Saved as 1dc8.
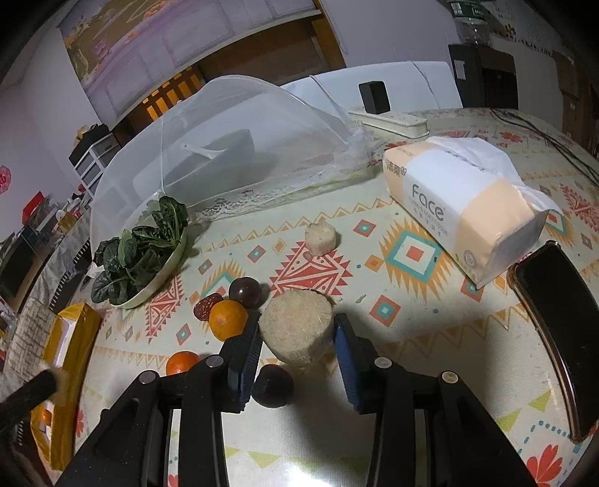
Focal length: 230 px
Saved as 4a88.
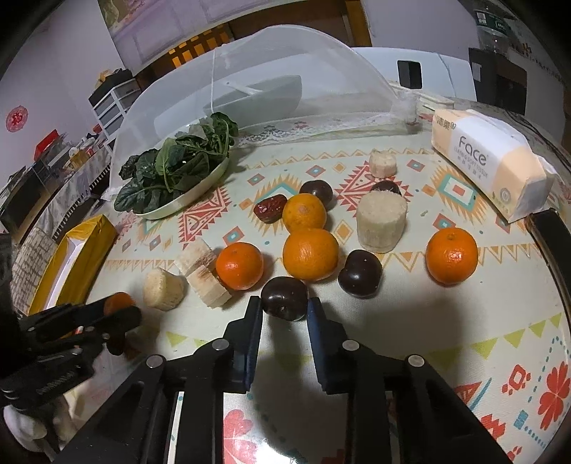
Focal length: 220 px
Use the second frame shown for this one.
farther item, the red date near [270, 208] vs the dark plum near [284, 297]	the red date
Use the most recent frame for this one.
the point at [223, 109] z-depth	27.5 centimetres
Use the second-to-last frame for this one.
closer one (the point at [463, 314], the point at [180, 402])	the point at [180, 402]
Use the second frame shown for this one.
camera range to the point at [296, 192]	21.3 centimetres
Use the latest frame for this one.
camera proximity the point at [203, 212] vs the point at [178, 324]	the point at [178, 324]
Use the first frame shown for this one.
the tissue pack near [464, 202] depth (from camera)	11.4 centimetres
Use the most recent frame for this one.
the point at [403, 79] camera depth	31.4 centimetres
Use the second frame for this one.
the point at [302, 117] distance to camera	27.4 centimetres
